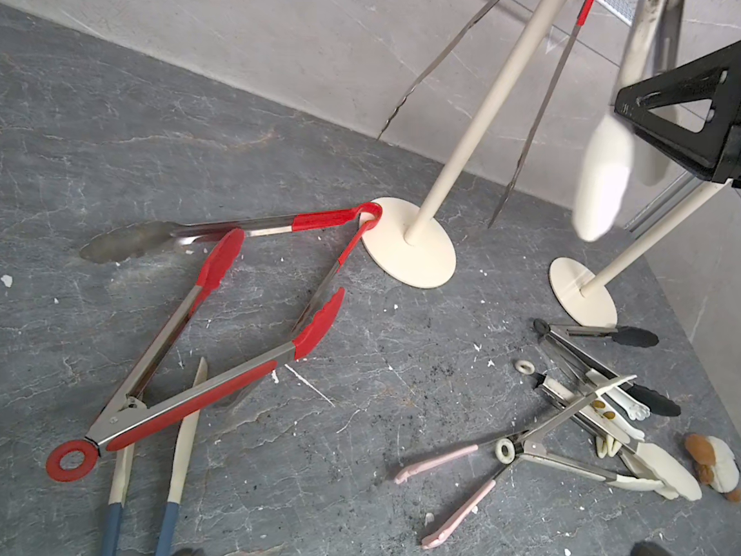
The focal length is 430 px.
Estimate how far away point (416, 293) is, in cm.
52.5
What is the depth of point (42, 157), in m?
0.390
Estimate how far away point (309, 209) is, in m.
0.511
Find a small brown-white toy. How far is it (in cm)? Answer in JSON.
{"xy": [709, 448], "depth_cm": 59.6}
